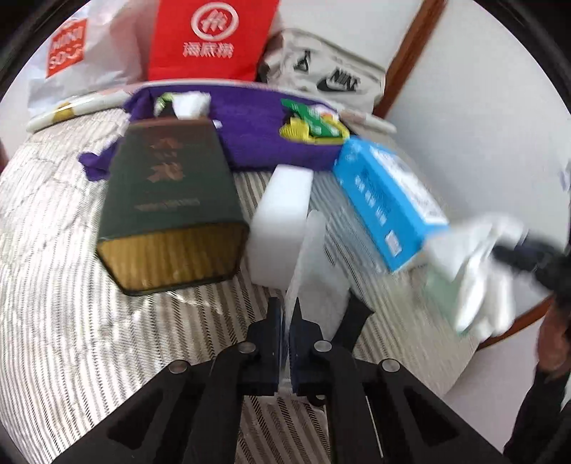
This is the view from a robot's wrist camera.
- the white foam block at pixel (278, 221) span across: 3 cm
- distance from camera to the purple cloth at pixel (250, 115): 30 cm
